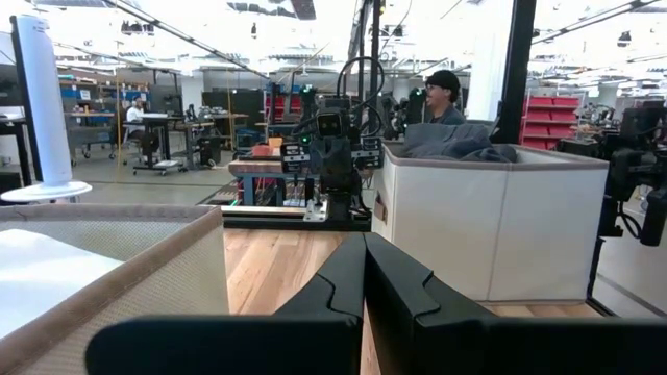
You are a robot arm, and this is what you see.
- Range to the surface at 279,289?
- 53.2 centimeters
- Distance of the surface at 547,261 from the lens?
- 47.6 centimeters
- I need the actual distance from the surface at 360,213 to the surface at 533,172, not the on-screen one.
- 43.9 centimeters
- how far apart the surface at 362,301 and the surface at 547,261
- 51.4 centimeters
- camera to the surface at 114,226 longer than camera to the surface at 360,213? Write 1 for yes and 0 for no.
- 0
- What depth does the camera see the surface at 362,301 at?
- 6.4 centimeters
